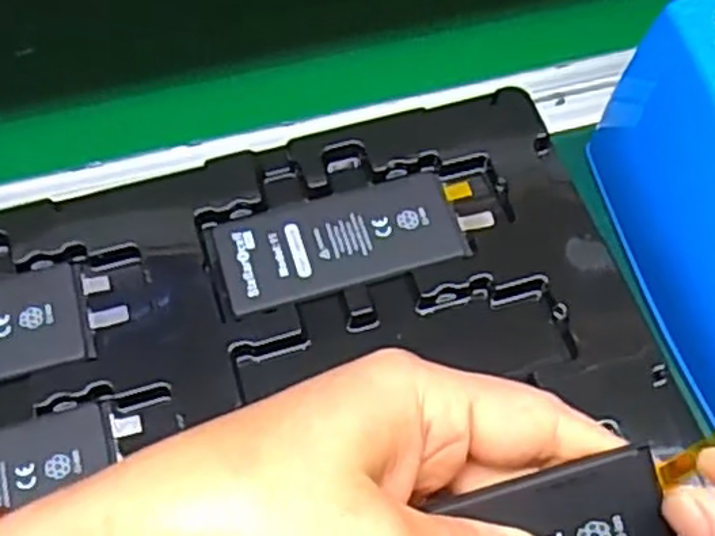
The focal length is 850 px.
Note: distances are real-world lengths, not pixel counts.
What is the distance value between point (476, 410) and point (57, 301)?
0.194m

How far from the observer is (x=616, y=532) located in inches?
8.57

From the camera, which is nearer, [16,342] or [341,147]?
[16,342]

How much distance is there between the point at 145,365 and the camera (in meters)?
0.317

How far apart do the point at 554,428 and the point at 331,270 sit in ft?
0.468

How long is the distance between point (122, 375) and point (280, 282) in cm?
6.9

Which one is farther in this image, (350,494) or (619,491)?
(619,491)

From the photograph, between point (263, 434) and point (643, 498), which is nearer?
point (263, 434)

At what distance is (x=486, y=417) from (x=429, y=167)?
0.174 metres

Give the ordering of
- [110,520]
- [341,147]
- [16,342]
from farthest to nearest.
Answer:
1. [341,147]
2. [16,342]
3. [110,520]

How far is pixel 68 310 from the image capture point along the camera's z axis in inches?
13.00

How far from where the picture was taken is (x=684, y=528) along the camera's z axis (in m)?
0.201

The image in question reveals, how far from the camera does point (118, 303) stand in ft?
1.097

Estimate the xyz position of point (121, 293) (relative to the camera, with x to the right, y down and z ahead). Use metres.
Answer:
(-0.093, 0.010, 0.336)

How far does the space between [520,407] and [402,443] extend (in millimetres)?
33

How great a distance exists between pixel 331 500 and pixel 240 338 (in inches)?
5.71

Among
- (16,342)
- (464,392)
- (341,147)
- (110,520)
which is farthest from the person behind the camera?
(341,147)

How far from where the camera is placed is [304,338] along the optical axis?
32.5 centimetres

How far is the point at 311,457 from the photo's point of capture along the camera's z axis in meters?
0.184

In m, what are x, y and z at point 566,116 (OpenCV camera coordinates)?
(0.112, -0.081, 0.452)

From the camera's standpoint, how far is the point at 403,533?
183 millimetres

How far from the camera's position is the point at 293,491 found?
0.179m

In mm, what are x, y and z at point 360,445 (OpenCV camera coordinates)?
(1, 40, 189)
